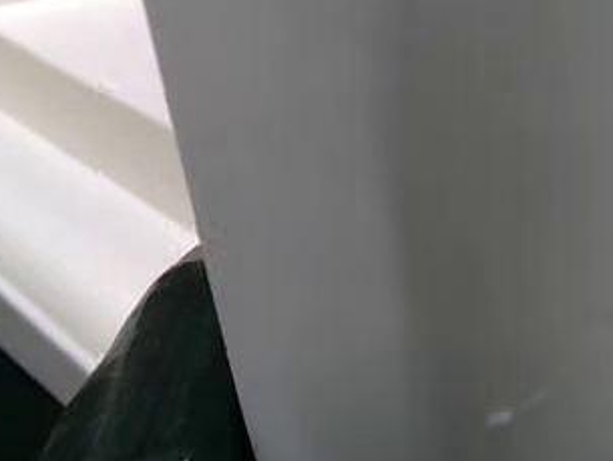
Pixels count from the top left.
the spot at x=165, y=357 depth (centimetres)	6.3
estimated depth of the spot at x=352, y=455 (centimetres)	6.0
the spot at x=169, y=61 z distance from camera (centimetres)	6.2
